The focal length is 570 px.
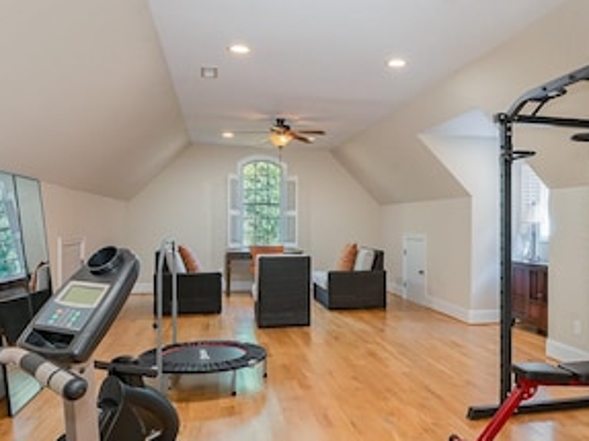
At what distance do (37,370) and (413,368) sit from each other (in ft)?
12.6

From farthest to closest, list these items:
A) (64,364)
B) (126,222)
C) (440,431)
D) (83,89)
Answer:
1. (126,222)
2. (83,89)
3. (440,431)
4. (64,364)

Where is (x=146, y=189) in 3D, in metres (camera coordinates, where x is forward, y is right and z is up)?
(10.41, -2.50, 0.54)

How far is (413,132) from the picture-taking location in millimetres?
6694

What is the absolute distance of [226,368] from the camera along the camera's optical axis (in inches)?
163

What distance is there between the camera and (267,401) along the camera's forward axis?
405cm

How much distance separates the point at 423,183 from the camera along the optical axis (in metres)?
7.90

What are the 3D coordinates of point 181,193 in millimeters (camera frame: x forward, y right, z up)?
(10431, -1909, 472)

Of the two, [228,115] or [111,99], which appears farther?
[228,115]

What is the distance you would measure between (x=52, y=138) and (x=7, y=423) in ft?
6.74

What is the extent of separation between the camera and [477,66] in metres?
4.56

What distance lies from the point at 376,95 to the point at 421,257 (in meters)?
3.44

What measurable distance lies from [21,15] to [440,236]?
6172mm

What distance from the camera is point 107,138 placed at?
5.73 metres

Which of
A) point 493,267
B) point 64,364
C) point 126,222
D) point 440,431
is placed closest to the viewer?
point 64,364

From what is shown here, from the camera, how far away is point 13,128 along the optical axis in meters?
3.86

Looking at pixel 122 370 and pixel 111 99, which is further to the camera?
pixel 111 99

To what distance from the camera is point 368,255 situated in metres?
8.26

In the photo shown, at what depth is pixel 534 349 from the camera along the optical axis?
5359 mm

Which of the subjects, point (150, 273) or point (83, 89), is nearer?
point (83, 89)

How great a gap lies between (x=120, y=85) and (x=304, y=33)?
1.52 m

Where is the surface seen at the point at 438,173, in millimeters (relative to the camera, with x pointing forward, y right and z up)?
(7119, 1871, 604)

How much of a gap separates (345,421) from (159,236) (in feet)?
24.2
